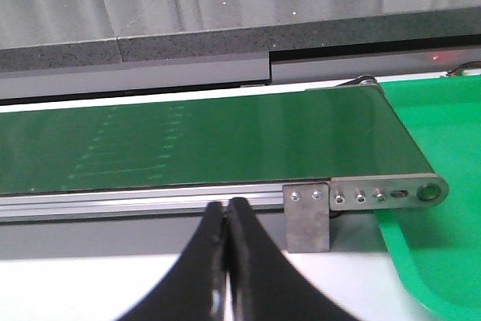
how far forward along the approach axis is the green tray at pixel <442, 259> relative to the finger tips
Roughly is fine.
About 6 in.
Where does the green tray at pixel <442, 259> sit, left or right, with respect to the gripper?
Right.
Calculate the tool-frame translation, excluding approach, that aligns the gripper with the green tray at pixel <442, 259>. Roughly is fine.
Right 6 in / down 5 in.
